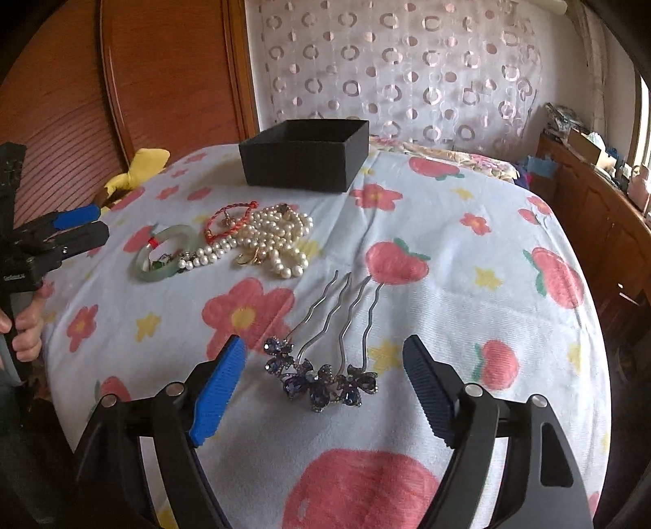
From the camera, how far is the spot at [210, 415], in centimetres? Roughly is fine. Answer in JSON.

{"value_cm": 7}

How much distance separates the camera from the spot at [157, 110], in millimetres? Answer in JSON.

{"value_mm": 667}

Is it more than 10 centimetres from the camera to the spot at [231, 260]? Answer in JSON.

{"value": true}

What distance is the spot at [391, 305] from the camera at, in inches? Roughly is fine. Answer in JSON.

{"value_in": 6}

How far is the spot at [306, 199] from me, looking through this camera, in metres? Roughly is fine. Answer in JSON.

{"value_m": 0.26}

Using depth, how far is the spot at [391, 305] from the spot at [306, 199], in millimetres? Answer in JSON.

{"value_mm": 153}

